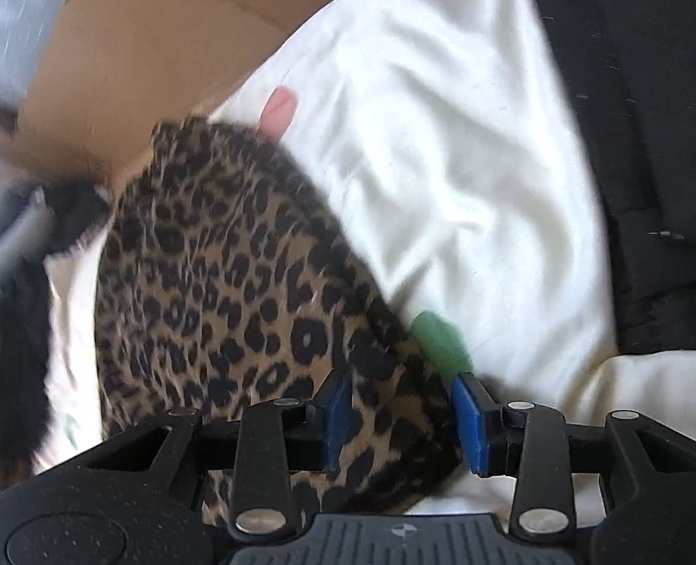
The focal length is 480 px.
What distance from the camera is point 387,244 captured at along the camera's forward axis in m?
0.205

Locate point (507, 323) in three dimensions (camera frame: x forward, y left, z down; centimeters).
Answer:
(15.4, -5.3, 1.4)

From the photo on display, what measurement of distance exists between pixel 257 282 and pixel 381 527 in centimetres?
21.6

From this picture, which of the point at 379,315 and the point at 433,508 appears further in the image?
the point at 379,315

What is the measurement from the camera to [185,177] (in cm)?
37.4

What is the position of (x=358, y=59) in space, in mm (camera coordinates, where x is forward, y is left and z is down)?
(271, -3, -135)

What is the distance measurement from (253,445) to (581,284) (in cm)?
10.9

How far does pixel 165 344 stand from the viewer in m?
0.315

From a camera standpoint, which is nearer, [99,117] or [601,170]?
[601,170]

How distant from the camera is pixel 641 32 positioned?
0.116m

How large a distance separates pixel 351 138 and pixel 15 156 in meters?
0.781

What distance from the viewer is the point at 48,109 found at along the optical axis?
59.6cm

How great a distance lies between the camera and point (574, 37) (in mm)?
150

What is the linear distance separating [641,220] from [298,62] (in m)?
0.285

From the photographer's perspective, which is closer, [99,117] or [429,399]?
[429,399]

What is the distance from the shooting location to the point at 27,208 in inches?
30.77

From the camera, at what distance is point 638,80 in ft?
0.390

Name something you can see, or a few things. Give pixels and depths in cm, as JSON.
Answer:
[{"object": "leopard-print garment", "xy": [231, 296], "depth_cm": 27.8}]
